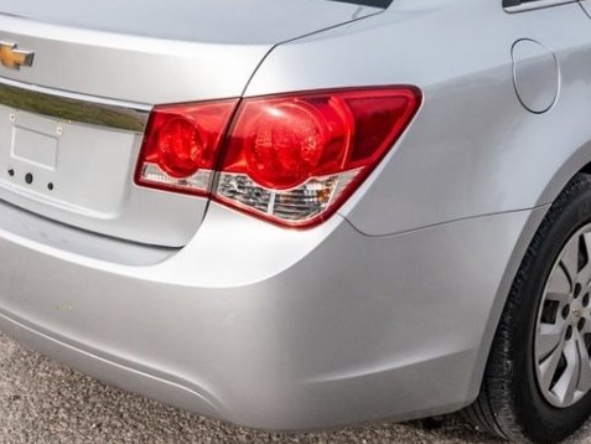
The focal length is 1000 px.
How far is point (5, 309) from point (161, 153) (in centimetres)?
66

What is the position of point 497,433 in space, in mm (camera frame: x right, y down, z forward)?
(516, 538, 2560)

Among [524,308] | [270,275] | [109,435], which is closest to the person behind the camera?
[270,275]

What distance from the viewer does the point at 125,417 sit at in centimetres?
296

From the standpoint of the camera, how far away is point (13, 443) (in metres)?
2.88

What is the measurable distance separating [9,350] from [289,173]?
1.67 meters

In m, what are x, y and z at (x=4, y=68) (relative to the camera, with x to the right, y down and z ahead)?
(-0.68, -0.36, 2.40)

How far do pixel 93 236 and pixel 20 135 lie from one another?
337mm

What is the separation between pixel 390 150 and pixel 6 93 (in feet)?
3.16

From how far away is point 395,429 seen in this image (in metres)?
2.84

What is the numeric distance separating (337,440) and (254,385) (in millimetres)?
748

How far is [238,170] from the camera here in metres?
2.05

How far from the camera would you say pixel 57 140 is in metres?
2.33

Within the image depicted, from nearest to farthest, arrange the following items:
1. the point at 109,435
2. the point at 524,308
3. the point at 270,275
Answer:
1. the point at 270,275
2. the point at 524,308
3. the point at 109,435

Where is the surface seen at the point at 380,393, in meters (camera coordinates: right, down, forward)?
(0.19, 0.38, 2.24)

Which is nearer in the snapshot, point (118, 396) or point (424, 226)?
point (424, 226)

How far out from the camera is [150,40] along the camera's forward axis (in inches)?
83.1

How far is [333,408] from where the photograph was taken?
2200mm

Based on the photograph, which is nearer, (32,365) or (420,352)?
(420,352)

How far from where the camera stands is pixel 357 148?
2.02m

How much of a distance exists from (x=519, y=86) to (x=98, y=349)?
1.13 meters

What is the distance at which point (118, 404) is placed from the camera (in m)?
3.02

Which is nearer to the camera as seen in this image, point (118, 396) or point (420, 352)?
point (420, 352)
